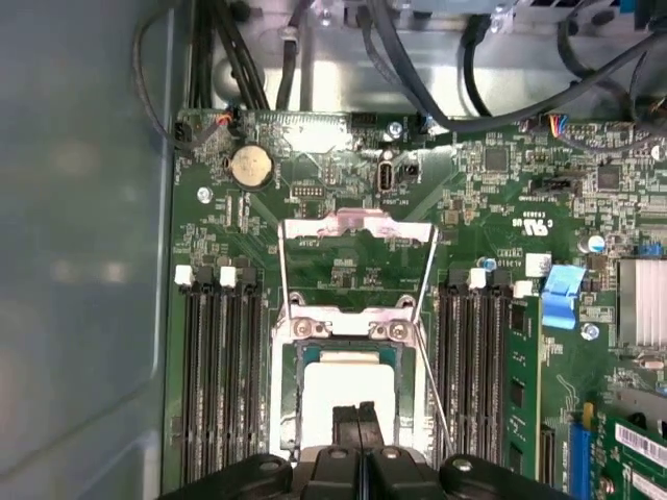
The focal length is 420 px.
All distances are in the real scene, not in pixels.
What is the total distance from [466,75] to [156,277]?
7.37 inches

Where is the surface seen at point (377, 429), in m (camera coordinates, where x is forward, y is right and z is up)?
(0.132, 0.015, -0.056)

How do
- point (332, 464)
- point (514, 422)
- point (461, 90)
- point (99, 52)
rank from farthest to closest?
point (461, 90) → point (514, 422) → point (99, 52) → point (332, 464)

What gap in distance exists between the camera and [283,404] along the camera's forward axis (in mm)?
201

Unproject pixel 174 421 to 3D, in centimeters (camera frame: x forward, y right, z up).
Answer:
(20.1, -7.7, -8.2)

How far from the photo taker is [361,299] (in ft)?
0.67

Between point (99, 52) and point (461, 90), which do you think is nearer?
point (99, 52)

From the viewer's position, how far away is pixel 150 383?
19.1cm

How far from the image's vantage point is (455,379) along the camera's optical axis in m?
0.20

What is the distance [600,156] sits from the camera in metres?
0.21

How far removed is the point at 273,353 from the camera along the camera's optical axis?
202 mm

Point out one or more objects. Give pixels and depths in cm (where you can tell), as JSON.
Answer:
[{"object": "cpu cover", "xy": [360, 221]}, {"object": "case wall", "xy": [84, 261], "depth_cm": 13.9}]

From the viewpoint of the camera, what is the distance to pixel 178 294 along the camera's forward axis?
0.20 metres

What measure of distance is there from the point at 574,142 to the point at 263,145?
0.491 ft

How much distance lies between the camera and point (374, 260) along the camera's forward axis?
20.6cm

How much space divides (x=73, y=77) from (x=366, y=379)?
165 millimetres

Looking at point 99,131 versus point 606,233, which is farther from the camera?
point 606,233

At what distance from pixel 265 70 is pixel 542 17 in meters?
0.15
